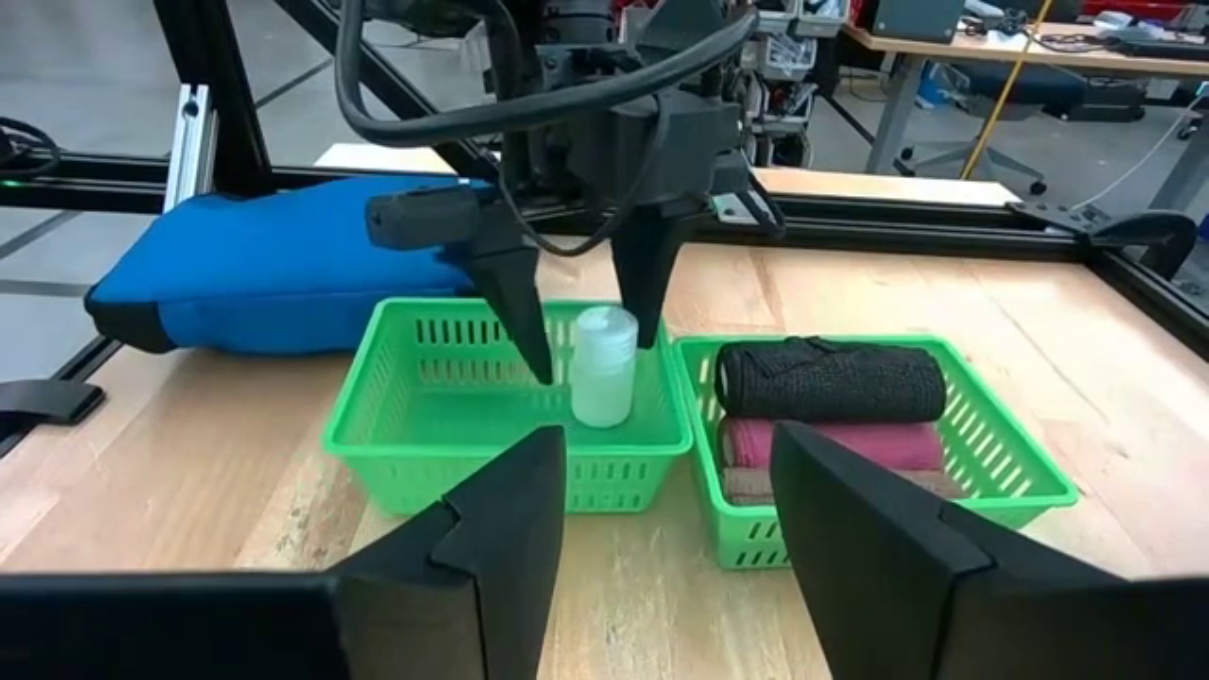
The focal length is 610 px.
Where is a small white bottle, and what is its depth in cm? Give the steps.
Position in the image: (607, 323)
Opposite edges: (598, 427), (607, 307)
Apparent size = √((607 − 598)² + (427 − 307)²) = 120 px
True size ≈ 6.5 cm
Distance = focal length × true size ÷ apparent size = 610 × 6.5 ÷ 120 = 33.0 cm
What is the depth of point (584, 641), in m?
0.242
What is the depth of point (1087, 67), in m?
1.810
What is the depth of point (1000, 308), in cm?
46.2
